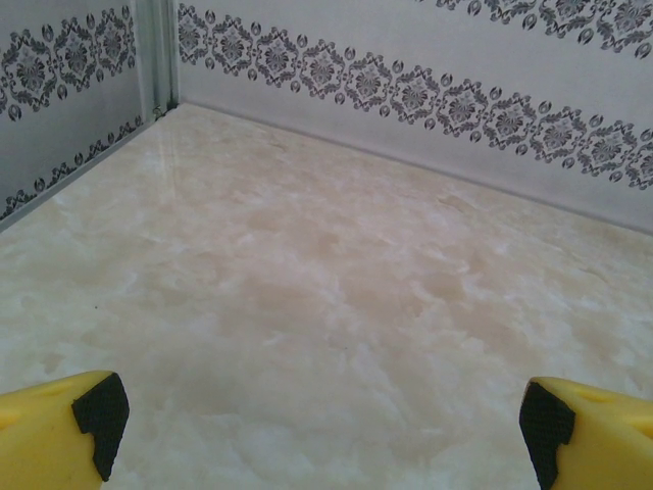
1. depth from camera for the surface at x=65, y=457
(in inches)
Looks like 2.9 inches.
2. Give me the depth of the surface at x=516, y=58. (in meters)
Close to 0.445 meters.
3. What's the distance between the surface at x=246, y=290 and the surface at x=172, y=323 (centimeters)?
Somewhere around 5.9 centimeters.
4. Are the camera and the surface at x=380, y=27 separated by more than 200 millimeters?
yes
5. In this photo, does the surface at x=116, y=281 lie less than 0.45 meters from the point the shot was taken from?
yes
